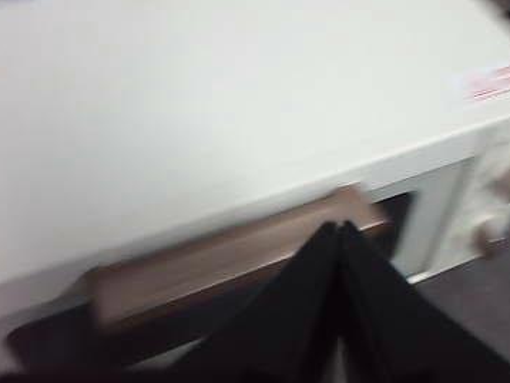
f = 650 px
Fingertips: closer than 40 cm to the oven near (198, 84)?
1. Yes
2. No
1. Yes
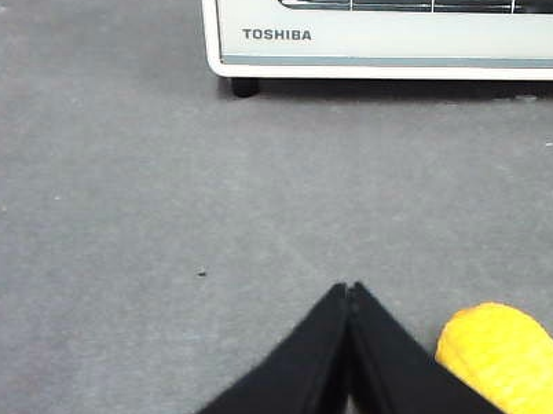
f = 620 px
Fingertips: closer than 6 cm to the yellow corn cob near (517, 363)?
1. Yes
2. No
2. No
